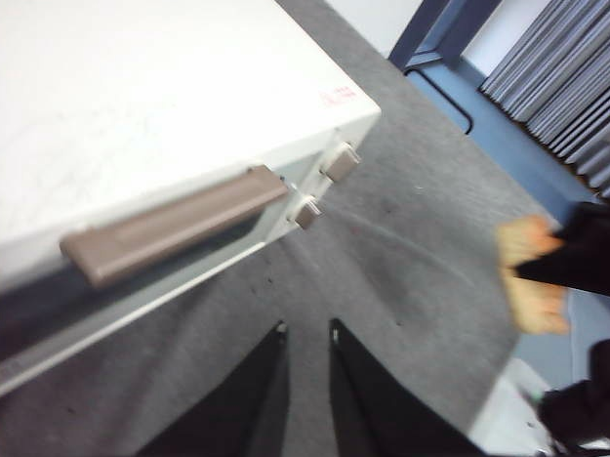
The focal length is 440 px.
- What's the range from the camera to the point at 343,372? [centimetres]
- 9cm.
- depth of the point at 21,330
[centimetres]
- 26cm.
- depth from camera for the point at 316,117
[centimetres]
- 33cm.
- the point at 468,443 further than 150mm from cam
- No.
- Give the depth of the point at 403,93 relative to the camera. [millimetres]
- 913mm.
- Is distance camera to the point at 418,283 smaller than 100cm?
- Yes.
